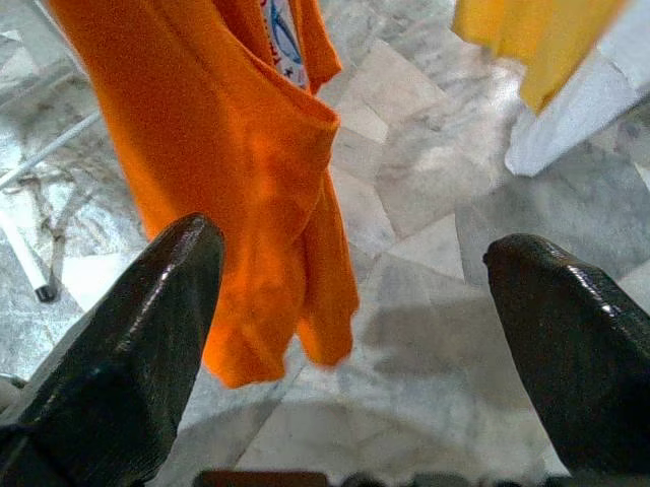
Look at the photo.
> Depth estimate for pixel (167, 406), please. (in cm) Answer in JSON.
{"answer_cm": 6.8}
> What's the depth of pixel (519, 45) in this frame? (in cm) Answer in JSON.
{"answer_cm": 87.3}
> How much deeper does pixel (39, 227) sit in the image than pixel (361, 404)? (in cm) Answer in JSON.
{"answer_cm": 20.7}
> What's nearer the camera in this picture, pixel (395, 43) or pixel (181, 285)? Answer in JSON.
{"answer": "pixel (181, 285)"}
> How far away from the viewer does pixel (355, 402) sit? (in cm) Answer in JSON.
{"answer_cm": 72.8}
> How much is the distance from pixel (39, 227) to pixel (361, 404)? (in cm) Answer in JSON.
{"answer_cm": 81.6}
